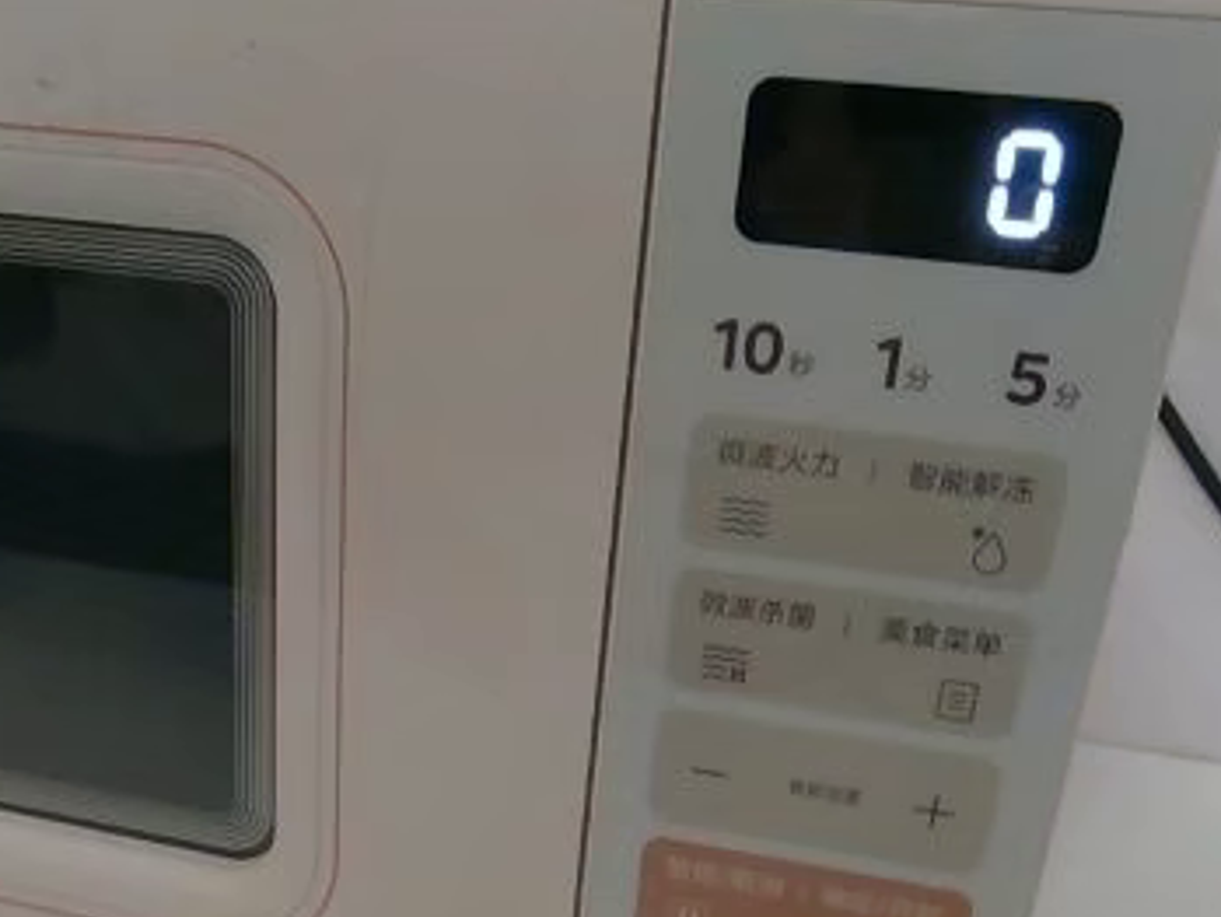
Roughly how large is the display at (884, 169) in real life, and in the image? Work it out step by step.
Physical size ≈ 5.3 cm
Opposite edges: (741, 157), (1107, 190)
Apparent size = √((1107 - 741)² + (190 - 157)²) = 367 px
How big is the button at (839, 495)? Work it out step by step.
Physical size ≈ 5.9 cm
Opposite edges: (691, 473), (1058, 528)
Apparent size = √((1058 - 691)² + (528 - 473)²) = 371 px
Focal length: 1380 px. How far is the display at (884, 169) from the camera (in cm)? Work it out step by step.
Depth = focal length · physical size / apparent size = 1380 · 5.3 / 367 = 19.9 cm
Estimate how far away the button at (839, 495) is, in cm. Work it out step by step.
Depth = focal length · physical size / apparent size = 1380 · 5.9 / 371 = 21.9 cm
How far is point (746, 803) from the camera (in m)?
0.247
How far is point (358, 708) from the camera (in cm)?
26.3
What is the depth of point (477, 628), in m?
0.250
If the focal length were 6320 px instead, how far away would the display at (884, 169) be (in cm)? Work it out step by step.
Depth = focal length · physical size / apparent size = 6320 · 5.3 / 367 = 91.3 cm
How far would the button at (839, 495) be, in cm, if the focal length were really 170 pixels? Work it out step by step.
Depth = focal length · physical size / apparent size = 170 · 5.9 / 371 = 2.7 cm
